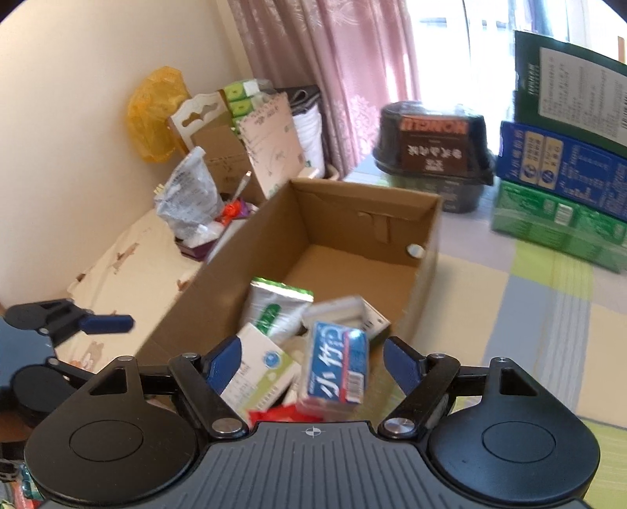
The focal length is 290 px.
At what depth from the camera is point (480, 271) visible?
14.57 inches

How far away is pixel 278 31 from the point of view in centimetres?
124.4

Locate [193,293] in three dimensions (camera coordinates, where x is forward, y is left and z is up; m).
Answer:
(0.299, 0.127, -0.026)

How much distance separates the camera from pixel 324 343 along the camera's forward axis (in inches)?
9.59

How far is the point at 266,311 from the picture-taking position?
348 millimetres

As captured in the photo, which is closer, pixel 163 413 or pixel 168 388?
pixel 163 413

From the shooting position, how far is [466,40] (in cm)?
92.4

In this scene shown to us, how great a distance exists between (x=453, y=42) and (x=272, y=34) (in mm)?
1007

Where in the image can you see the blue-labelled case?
(337, 364)

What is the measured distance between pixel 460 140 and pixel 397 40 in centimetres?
116.7

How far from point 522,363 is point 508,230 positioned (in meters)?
0.22

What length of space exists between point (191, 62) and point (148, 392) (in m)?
1.90

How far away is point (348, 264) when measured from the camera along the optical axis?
437 millimetres

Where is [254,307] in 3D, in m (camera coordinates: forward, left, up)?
(0.353, 0.070, -0.047)

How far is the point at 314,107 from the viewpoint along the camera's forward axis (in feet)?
4.38

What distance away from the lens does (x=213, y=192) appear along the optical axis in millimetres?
1067

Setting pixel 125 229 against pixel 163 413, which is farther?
pixel 125 229
